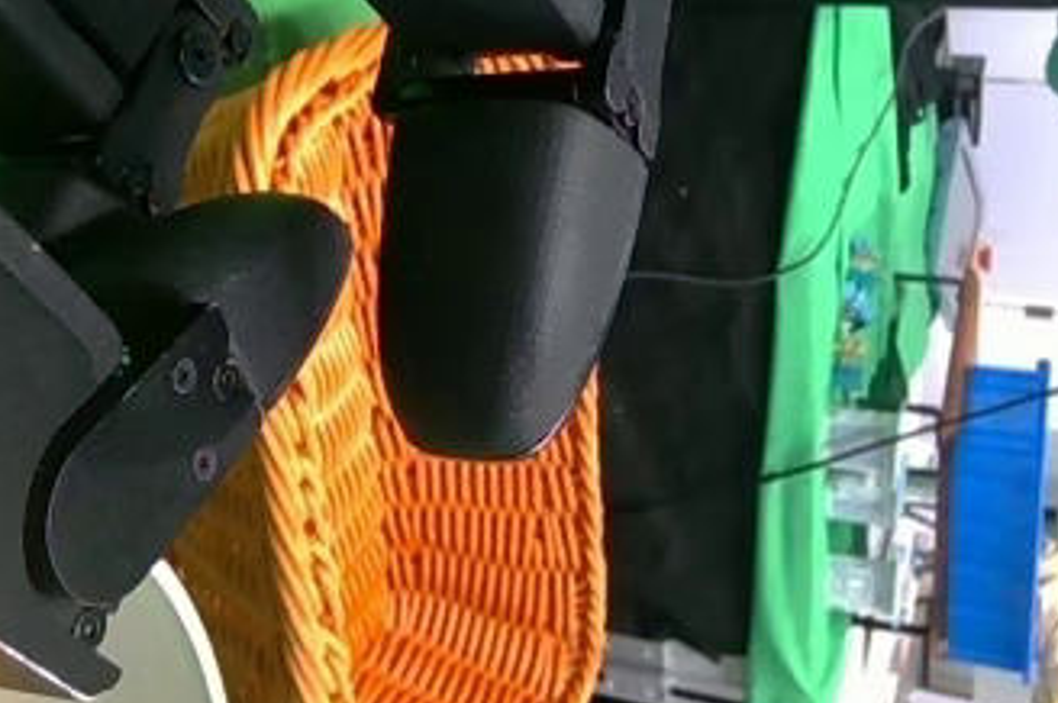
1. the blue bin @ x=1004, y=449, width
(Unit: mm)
About 76 millimeters.
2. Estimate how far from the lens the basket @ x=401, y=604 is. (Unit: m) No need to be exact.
About 0.51 meters.
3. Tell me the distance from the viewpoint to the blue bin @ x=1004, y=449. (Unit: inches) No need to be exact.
About 42 inches.
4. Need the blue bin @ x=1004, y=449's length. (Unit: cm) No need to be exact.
About 26 centimeters.
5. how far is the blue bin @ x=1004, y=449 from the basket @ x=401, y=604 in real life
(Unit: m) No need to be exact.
About 0.74 meters.
